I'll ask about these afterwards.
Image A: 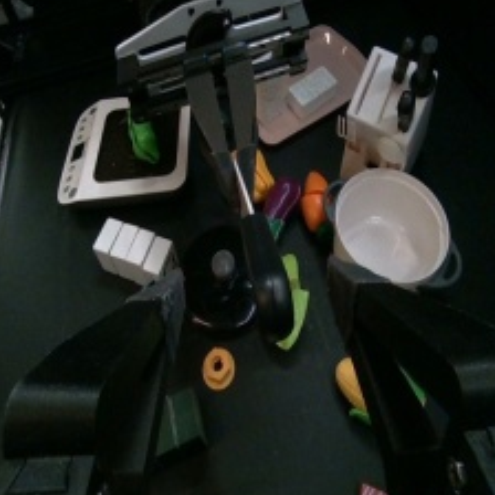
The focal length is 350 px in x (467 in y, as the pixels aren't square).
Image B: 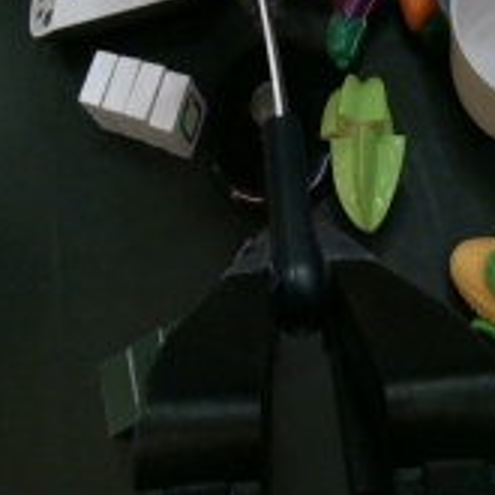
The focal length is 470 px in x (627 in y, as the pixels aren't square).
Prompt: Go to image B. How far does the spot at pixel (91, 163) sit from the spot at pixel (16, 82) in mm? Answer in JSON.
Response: {"result_mm": 125}

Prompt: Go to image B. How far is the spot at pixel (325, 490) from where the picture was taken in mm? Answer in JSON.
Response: {"result_mm": 295}

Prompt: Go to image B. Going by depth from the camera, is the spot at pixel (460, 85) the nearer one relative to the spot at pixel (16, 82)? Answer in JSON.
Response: {"result": true}

